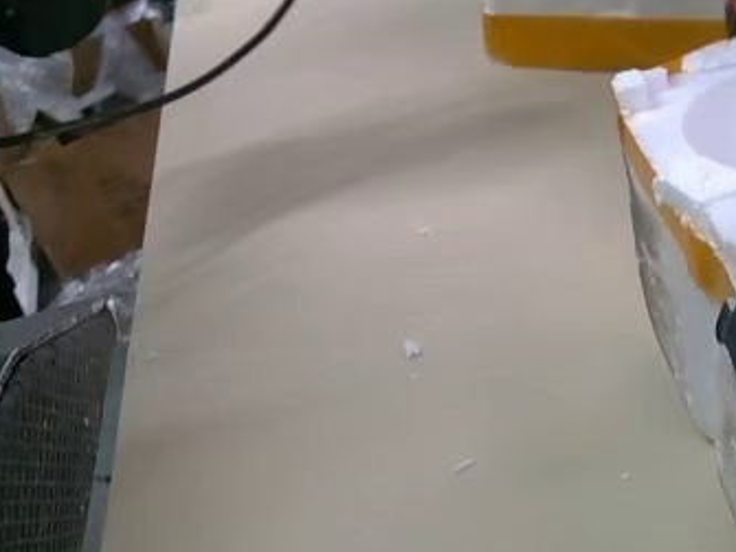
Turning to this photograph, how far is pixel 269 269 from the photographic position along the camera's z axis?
0.448 m

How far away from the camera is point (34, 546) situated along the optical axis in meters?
0.072

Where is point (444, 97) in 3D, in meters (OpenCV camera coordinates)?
(0.047, -0.110, 0.542)

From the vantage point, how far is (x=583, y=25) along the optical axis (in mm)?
487

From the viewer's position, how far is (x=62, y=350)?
8.2 cm

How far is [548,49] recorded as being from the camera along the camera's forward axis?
50.6cm

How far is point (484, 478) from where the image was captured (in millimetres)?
329

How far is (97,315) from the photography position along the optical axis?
0.094m

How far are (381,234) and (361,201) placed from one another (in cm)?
3.4

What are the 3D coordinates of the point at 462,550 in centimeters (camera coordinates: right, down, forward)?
(3.3, 9.6, 30.8)

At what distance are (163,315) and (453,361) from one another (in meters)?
0.155

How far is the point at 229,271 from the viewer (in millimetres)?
453

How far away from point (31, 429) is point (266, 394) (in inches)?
12.35

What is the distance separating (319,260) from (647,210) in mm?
194

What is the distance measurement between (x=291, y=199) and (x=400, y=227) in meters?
0.074

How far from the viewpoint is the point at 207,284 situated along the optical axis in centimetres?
44.9

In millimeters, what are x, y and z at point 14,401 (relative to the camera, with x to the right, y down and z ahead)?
(-29, 10, 69)
